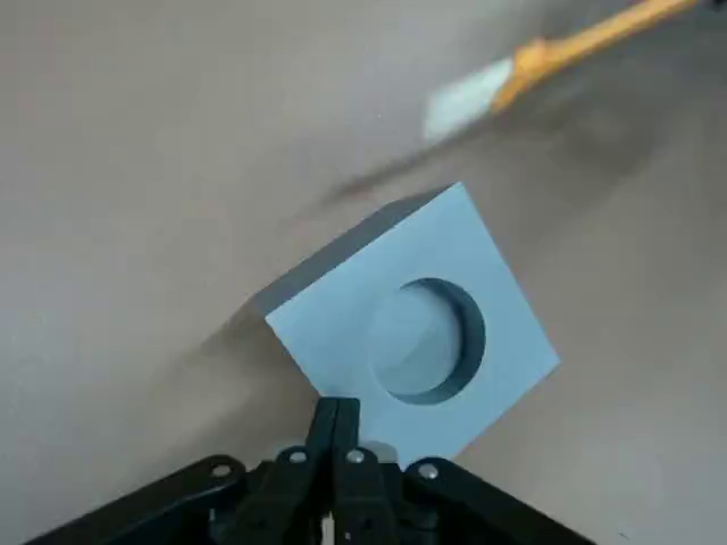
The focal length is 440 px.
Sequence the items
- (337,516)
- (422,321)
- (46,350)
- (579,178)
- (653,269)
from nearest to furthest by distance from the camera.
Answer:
1. (337,516)
2. (422,321)
3. (46,350)
4. (579,178)
5. (653,269)

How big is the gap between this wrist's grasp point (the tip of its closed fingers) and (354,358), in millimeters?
23

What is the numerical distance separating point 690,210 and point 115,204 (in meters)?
0.364

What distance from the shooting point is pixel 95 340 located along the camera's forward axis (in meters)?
0.210

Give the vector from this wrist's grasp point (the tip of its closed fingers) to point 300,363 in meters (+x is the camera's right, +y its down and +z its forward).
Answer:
(-0.015, -0.020, 0.001)

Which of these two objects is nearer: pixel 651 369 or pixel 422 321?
pixel 422 321

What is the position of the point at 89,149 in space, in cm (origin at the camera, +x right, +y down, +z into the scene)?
(-12.9, -6.1, 20.5)

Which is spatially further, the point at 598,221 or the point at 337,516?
the point at 598,221

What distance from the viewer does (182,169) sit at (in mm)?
217

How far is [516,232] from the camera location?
271 mm

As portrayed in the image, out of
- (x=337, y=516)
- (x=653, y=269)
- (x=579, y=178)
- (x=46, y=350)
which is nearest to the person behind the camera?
(x=337, y=516)

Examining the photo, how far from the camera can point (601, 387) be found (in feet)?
0.974

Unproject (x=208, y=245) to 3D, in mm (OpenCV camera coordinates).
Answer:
(-79, -17, 222)

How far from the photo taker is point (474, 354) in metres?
0.184

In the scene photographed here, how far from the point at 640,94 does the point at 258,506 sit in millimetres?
335

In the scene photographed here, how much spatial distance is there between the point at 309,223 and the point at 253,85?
75 mm

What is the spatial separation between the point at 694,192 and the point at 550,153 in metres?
0.124

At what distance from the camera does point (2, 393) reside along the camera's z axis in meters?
0.201

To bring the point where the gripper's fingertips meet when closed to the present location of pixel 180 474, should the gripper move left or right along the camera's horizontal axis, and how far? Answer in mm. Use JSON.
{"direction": "left", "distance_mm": 35}

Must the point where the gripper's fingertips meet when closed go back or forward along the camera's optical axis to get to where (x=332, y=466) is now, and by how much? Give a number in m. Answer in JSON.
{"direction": "back", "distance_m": 0.039}

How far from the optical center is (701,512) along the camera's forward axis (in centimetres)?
33.0

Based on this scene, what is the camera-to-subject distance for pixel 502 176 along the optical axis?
0.266 metres

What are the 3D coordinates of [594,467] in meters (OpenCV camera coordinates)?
(0.157, 0.129, 0.299)

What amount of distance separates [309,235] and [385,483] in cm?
15.4

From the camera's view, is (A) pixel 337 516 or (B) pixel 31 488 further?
(B) pixel 31 488

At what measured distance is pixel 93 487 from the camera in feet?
0.702

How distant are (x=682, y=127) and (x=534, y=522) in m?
0.325
